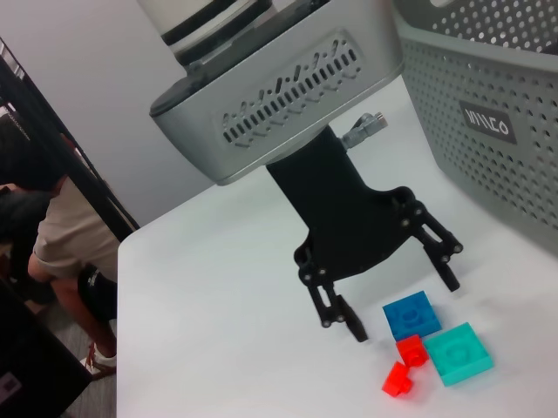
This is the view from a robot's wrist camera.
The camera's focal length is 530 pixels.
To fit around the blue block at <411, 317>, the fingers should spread three centimetres.
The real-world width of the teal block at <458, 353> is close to three centimetres.
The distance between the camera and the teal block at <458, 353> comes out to thirty-three centimetres.
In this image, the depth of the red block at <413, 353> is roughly thirty-four centimetres.
